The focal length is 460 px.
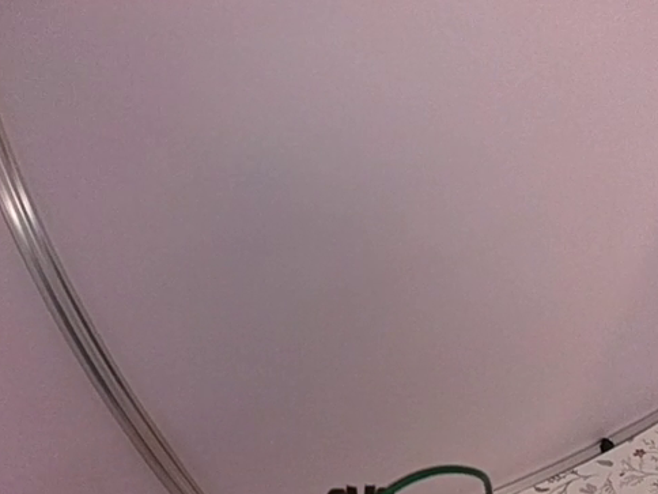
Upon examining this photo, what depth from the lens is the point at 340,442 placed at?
59.2cm

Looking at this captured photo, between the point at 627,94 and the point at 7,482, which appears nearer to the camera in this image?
the point at 7,482

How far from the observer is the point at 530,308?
548 millimetres

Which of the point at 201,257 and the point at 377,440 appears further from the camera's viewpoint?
the point at 377,440

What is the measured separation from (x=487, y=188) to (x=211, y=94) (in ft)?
1.07

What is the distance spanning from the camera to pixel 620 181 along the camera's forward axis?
50.7 cm

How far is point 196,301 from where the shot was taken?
535 millimetres

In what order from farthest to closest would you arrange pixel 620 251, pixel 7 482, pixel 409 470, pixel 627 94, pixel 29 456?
pixel 409 470 > pixel 620 251 > pixel 627 94 > pixel 29 456 > pixel 7 482

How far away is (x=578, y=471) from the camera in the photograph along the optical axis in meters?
0.57

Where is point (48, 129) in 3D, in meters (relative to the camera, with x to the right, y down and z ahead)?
(-0.336, -0.142, 0.476)

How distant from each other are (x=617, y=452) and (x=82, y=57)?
90.3 cm

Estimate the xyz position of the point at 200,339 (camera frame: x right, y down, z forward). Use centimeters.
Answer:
(-15.9, 11.2, 54.8)

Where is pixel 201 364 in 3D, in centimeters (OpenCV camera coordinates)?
(-16.1, 14.5, 55.7)

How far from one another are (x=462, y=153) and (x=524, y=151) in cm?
7.6

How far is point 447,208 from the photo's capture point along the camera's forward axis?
0.51 meters

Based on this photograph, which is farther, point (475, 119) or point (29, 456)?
point (475, 119)

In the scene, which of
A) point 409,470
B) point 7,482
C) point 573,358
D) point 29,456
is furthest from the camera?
point 409,470

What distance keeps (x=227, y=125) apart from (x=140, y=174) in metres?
0.12

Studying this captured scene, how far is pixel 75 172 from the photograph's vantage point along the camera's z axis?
0.49 metres

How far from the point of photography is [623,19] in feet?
1.49

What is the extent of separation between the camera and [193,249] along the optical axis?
0.52m

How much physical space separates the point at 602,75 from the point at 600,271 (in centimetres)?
25.4

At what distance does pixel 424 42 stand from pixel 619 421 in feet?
2.08
